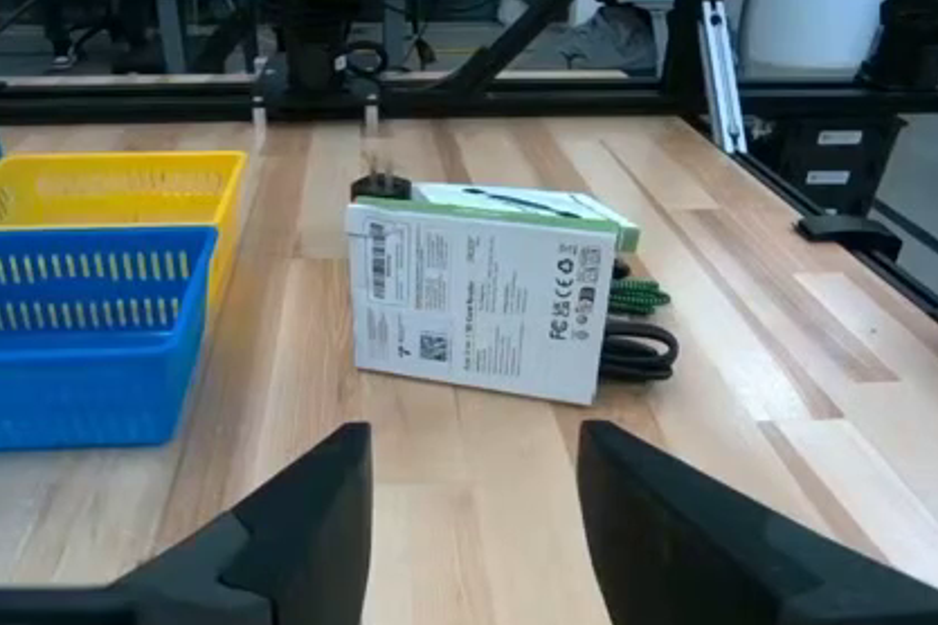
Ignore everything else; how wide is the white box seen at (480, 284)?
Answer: Approximately 11.6 centimetres
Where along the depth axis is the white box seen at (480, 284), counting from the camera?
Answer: Approximately 32.4 centimetres
